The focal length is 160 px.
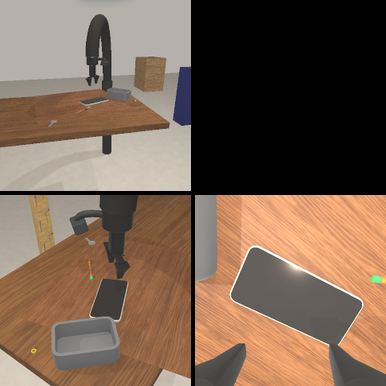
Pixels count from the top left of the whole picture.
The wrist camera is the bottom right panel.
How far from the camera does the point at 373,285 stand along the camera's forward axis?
0.20 meters

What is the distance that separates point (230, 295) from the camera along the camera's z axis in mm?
210

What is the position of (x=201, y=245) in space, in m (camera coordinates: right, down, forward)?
(-0.088, -0.045, 0.172)

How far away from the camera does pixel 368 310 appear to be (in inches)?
8.37

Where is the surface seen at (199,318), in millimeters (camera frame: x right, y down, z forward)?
(-120, 38, 228)

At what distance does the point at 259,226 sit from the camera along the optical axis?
0.20 m

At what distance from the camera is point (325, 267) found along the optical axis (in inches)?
7.96

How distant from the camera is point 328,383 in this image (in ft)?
0.80

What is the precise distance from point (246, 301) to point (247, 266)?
4.3 centimetres

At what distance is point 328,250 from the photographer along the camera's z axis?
0.20 m

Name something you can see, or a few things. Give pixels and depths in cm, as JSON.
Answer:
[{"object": "phone", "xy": [294, 297], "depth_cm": 20.5}]

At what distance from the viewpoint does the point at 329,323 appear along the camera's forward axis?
21.1cm

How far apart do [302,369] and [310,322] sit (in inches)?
3.15
